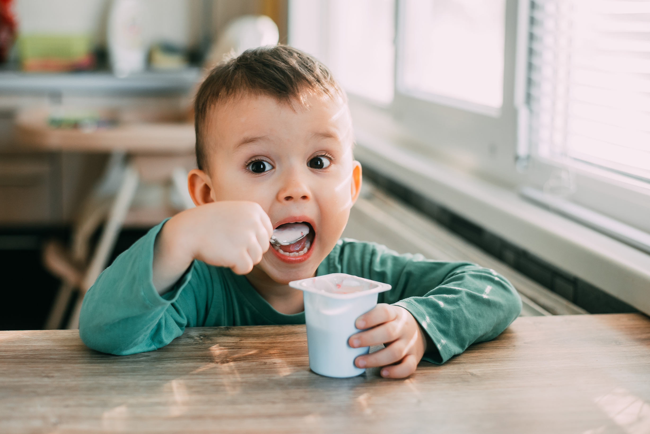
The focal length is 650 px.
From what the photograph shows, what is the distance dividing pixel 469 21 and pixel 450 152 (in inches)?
13.1

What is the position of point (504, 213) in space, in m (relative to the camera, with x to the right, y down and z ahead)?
(0.32, -0.01, 1.16)

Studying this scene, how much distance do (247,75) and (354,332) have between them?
1.22 feet

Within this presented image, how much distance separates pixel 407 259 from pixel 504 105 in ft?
1.97

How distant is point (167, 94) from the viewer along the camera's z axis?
3516mm

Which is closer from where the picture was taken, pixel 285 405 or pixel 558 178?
pixel 285 405

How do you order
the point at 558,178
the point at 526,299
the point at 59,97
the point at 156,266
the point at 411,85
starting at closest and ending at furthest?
the point at 156,266 → the point at 526,299 → the point at 558,178 → the point at 411,85 → the point at 59,97

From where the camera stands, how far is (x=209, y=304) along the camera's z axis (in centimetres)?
89

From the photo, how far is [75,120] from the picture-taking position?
226 centimetres

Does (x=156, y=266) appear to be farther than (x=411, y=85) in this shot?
No

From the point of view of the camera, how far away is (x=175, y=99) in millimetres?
3488

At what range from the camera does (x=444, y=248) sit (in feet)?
4.27

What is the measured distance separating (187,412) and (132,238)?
10.3 ft

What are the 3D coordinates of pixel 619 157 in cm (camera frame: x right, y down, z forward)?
(49, -10, 108)

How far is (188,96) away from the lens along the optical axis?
11.1 ft

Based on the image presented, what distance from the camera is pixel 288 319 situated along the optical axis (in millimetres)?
876

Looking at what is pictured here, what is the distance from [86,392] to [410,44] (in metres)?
1.67

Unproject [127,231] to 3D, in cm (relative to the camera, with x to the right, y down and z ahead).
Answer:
(-107, 8, 355)

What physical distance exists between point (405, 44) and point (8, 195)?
244 centimetres

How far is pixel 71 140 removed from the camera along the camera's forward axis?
208 centimetres

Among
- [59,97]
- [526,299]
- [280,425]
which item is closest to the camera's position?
[280,425]

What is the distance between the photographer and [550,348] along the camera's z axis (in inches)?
26.9

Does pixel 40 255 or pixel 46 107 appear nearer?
pixel 46 107
